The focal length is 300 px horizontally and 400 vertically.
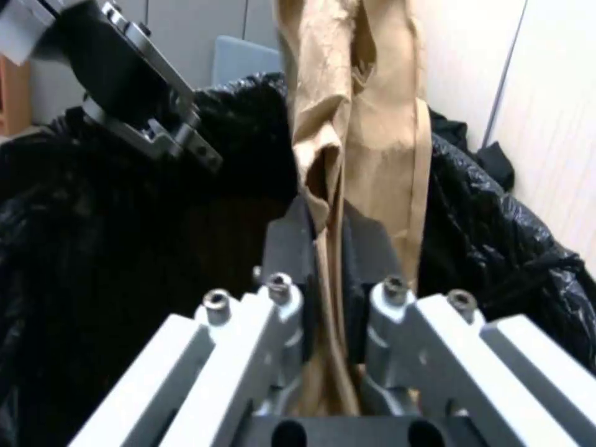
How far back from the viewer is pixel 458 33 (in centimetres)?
110.3

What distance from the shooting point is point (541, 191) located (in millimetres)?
849

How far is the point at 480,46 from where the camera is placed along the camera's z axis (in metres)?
1.022

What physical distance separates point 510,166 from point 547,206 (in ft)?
0.408

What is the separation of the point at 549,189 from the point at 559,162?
0.056 m

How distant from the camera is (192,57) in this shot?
5.658 ft

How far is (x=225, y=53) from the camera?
5.544ft

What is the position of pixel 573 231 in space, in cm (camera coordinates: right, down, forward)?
(71.0, 1.4, 78.2)

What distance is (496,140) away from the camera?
962 millimetres

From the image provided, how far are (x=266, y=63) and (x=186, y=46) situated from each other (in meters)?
0.456

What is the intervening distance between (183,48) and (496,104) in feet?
5.063

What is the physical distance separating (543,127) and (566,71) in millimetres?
114

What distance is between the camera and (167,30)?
1.657m

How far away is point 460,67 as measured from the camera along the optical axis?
3.580 feet

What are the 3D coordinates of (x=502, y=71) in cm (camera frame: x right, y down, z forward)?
(64.3, -36.4, 95.4)

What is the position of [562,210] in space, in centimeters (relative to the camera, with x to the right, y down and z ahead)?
(70.2, -2.8, 80.4)

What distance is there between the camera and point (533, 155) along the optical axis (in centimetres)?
87.0
